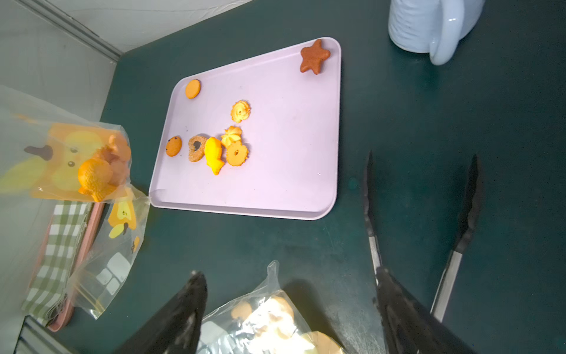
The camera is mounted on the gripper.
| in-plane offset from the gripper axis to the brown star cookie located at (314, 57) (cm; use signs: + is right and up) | 4, 10 |
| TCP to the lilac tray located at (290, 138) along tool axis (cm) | 24 |
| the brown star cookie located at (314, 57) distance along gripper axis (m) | 0.30 |
